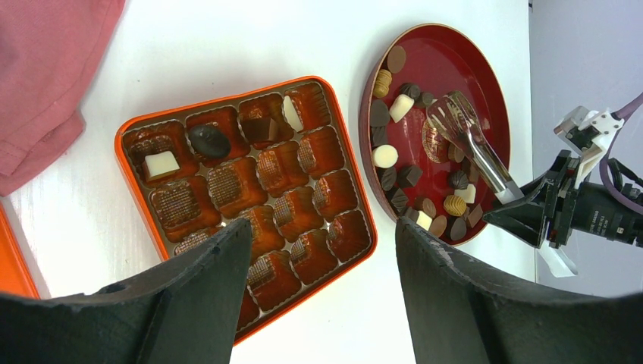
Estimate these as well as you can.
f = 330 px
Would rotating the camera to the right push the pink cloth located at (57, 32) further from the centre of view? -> yes
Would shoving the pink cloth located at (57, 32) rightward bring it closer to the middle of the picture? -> yes
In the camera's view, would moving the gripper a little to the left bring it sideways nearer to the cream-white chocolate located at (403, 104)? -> no
